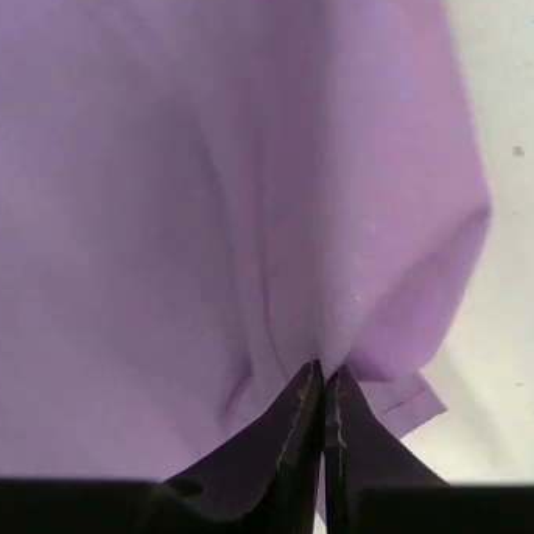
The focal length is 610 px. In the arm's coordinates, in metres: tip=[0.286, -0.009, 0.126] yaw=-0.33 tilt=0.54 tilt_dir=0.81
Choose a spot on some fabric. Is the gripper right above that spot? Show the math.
Fabric: pixel (165, 162)
Going straight down, the gripper lands at: (269, 248)
Error right in the image ~ -0.037 m
Error up in the image ~ 0.035 m
Image right, in the arm's axes = (cos(yaw), sin(yaw)) = (cos(-0.33), sin(-0.33)) = (0.946, -0.324)
Image up, in the arm's axes = (-sin(yaw), cos(yaw)) = (0.324, 0.946)
Move = error right * image right + error up * image up = -0.037 * (0.946, -0.324) + 0.035 * (0.324, 0.946) = (-0.024, 0.045) m
Target = tip + move = (0.286, -0.009) + (-0.024, 0.045) = (0.262, 0.036) m
Length of the move = sqrt((-0.024)**2 + 0.045**2) = 0.051 m
Lined up (within 0.02 m)? 0.051 >= 0.02, so no
